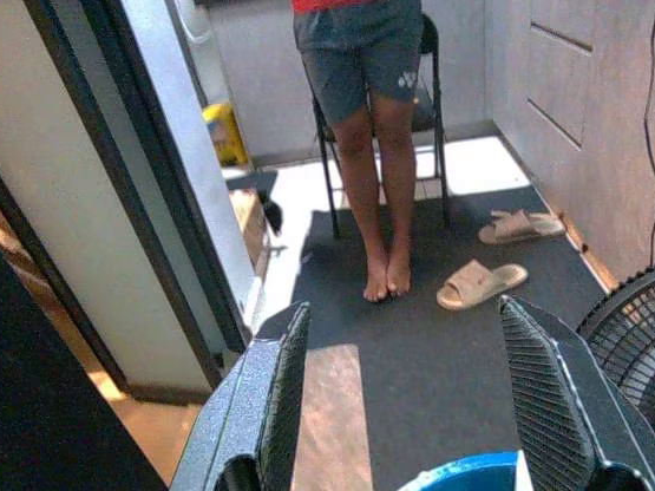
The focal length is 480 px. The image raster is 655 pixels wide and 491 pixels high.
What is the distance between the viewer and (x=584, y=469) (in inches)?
2.64

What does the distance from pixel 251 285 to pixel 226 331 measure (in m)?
0.19

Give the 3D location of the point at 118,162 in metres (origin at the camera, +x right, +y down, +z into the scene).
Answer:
(-0.357, -0.142, 0.849)

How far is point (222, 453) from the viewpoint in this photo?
0.07m

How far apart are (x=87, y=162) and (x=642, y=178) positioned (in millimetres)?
1096

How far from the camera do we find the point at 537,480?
84 millimetres

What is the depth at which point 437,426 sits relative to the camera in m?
0.98

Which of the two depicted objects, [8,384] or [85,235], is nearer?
[8,384]

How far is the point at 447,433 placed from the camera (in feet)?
3.17

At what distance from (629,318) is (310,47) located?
1061 millimetres

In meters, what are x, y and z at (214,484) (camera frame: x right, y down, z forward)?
(-0.015, 0.032, 0.066)

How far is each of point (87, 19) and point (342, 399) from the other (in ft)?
2.94

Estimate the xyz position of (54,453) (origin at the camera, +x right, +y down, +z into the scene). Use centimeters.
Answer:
(-16.7, 12.8, 30.3)

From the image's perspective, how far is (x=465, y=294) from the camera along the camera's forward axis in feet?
4.16

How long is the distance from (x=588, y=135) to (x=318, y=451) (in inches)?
40.66

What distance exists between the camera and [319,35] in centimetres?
123.6

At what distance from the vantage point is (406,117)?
1.33 m

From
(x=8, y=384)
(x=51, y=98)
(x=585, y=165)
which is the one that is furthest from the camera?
(x=585, y=165)

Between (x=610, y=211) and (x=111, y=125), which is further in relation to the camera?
(x=610, y=211)

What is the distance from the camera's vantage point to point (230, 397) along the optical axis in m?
0.08

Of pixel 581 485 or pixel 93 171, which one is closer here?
pixel 581 485

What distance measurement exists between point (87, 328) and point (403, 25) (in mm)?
1031

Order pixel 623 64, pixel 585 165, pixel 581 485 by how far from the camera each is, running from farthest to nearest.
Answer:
pixel 585 165
pixel 623 64
pixel 581 485
